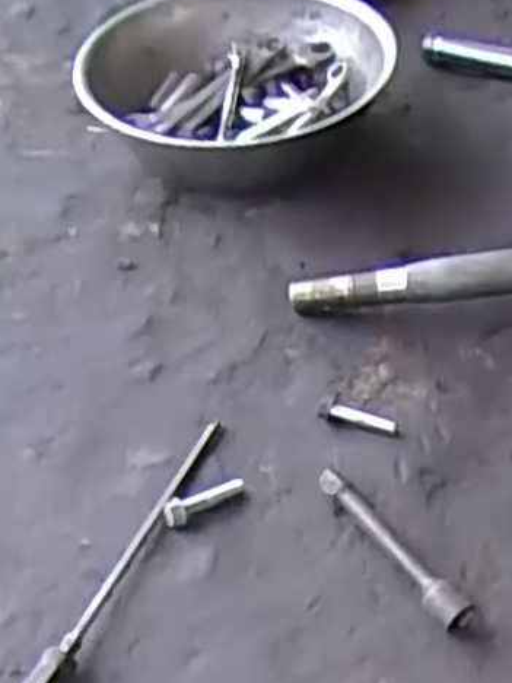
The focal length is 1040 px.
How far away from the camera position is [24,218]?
33.74 inches

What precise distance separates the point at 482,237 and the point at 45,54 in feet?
1.502

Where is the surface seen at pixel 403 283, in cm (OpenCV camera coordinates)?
(10.6, -4.1, 74.8)

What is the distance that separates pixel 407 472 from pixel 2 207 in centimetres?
41.2

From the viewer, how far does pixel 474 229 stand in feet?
2.941

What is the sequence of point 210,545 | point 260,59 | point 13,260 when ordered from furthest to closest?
point 260,59 > point 13,260 > point 210,545

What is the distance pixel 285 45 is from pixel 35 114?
23.6 cm

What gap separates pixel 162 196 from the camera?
877 millimetres

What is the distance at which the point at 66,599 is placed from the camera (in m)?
0.620

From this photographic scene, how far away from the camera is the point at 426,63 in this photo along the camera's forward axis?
100.0 cm

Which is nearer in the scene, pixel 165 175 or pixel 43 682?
pixel 43 682

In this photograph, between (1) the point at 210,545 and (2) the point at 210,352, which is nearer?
(1) the point at 210,545

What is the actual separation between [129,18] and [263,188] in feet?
0.706

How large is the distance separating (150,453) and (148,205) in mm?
258

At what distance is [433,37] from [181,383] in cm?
46.9

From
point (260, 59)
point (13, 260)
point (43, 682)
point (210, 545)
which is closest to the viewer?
point (43, 682)

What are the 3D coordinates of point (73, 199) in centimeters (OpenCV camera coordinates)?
(-15.0, -11.7, 87.2)

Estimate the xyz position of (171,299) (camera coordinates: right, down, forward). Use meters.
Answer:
(-0.064, -0.031, 0.797)

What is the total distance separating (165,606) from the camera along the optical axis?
613 mm

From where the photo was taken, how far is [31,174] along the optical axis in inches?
35.33

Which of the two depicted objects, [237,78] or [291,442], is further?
[237,78]

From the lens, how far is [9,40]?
1053 millimetres

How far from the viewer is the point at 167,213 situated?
86.7 cm
